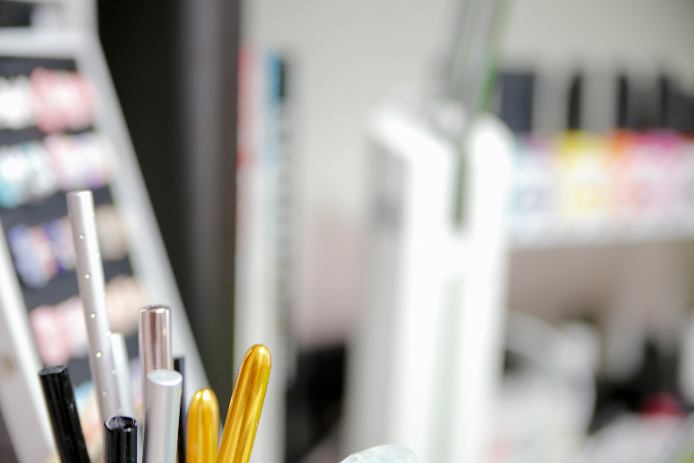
the pen barrel at (94, 300) width, estimated	0.3 inches.
the pen barrel at (94, 300) range from camera	10.8 inches.
